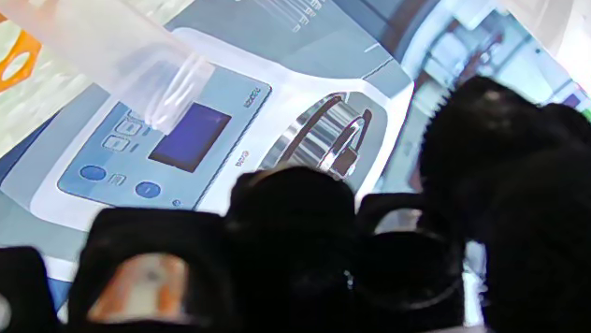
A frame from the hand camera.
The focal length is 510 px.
What's the camera's distance to the point at (x=364, y=52)? Round it. Spell it out.
Answer:
one hundred eight centimetres
Depth to the point at (x=510, y=36), please. Round it. Spell it out.
Answer:
one hundred twenty-nine centimetres
The point at (x=333, y=27) or the point at (x=253, y=66): which one is nearer the camera?
Answer:
the point at (x=253, y=66)
distance camera the point at (x=150, y=273)
Round it. Spell it out.
Answer:
seven centimetres
The point at (x=4, y=325): more than 15 centimetres from the lens or not?
Answer:
nope
how far away is the point at (x=541, y=225) from the camera in this shot
Round it. Spell it out.
Answer:
six centimetres
